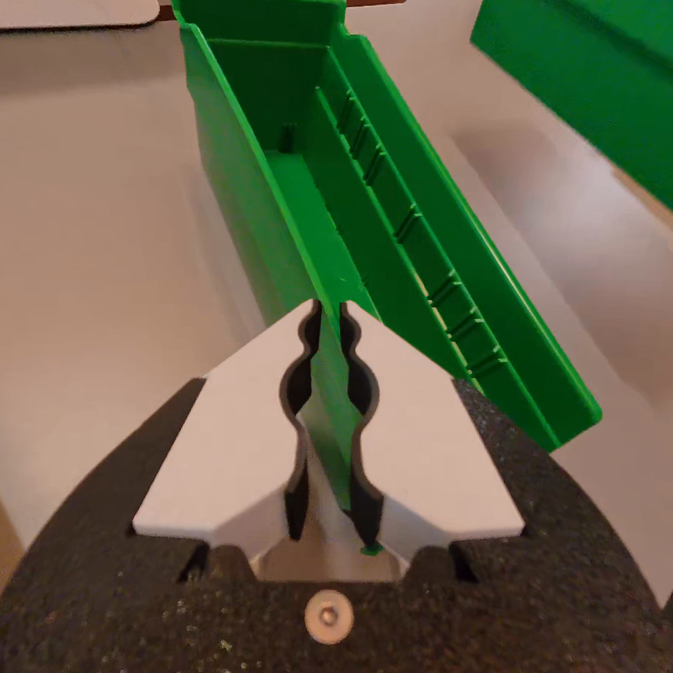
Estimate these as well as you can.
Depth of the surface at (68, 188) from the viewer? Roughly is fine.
10 inches
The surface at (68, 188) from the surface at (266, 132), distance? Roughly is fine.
5 inches
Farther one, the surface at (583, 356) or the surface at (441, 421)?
the surface at (583, 356)
